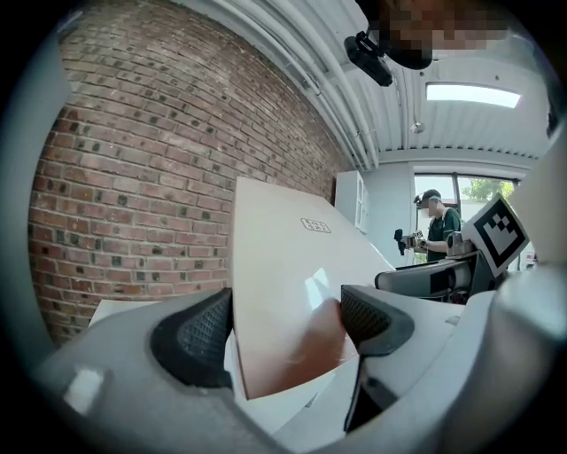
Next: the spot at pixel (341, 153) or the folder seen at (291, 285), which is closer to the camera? The folder seen at (291, 285)
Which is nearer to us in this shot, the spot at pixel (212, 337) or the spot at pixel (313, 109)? The spot at pixel (212, 337)
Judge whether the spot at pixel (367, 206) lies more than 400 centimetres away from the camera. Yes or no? No
